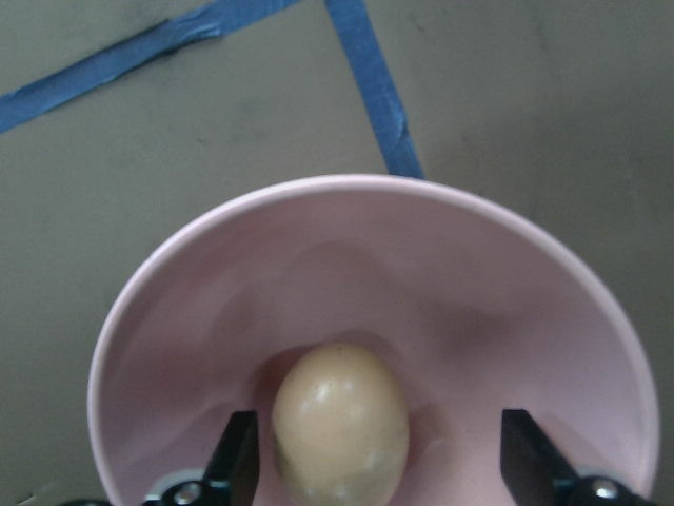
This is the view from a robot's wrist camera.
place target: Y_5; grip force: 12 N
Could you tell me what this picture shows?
A close view from above shows a smooth, pale tan egg-shaped object inside a pink bowl, with dark gripper fingers at the bottom edge and blue tape on the grey-brown surface behind.
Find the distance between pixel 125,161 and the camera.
0.161 m.
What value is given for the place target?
The place target is Y_5.
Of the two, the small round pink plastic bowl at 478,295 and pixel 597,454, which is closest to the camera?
Pixel 597,454.
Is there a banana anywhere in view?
No, there is no banana in view.
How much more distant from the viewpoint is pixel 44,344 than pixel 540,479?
0.064 m.
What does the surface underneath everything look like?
It is a plain, dull grey-brown surface with some strips of blue tape on it.
